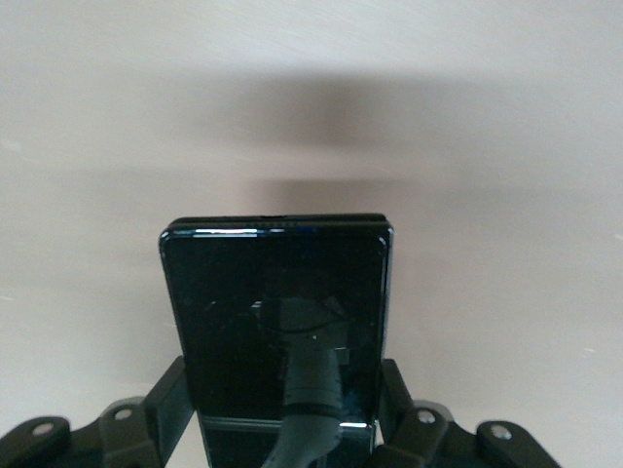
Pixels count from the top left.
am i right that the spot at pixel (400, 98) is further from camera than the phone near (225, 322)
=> yep
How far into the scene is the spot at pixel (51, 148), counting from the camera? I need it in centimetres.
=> 20.5
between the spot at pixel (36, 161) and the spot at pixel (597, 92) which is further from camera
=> spot at pixel (36, 161)
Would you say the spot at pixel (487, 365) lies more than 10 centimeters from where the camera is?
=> yep
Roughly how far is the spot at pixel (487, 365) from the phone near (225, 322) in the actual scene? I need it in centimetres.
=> 19.8
